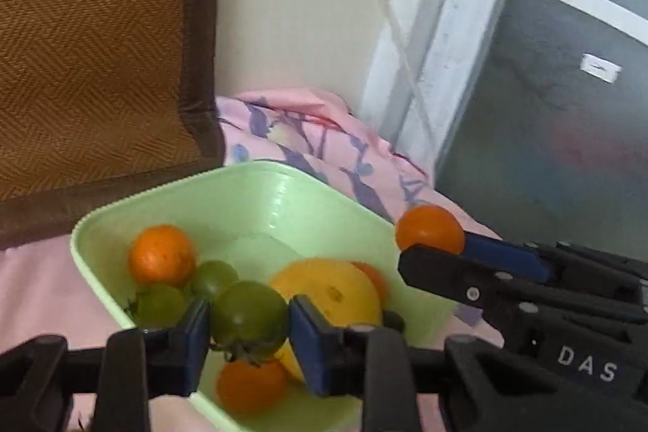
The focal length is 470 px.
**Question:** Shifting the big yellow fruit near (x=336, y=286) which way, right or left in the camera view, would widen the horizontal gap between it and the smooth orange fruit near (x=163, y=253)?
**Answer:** right

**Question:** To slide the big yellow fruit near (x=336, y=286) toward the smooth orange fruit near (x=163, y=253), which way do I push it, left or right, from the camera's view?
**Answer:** left

